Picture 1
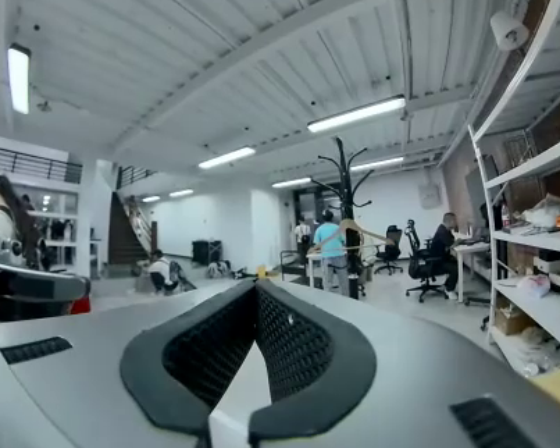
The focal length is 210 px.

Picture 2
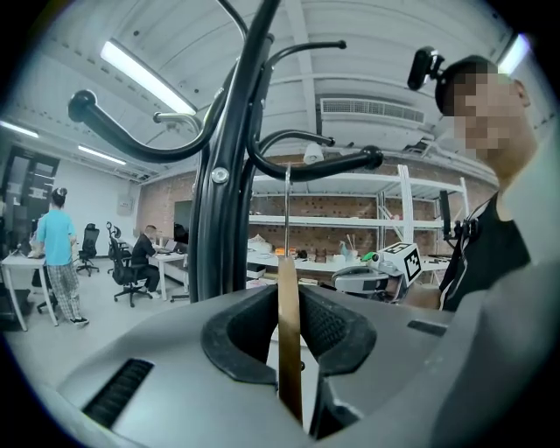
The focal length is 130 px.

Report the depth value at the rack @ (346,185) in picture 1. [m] About 1.12 metres.
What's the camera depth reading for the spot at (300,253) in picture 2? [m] Approximately 1.38 metres.
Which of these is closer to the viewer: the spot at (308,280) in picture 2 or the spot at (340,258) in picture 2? The spot at (340,258) in picture 2, it seems.
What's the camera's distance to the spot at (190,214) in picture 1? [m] 5.71 metres.
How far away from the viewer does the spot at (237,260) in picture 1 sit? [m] The camera is 5.45 metres from the spot at (237,260) in picture 1.
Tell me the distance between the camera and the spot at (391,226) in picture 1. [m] About 5.13 metres.
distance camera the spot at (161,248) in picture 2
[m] Close to 2.14 metres.
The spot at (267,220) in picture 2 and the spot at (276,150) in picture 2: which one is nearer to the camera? Looks like the spot at (267,220) in picture 2.
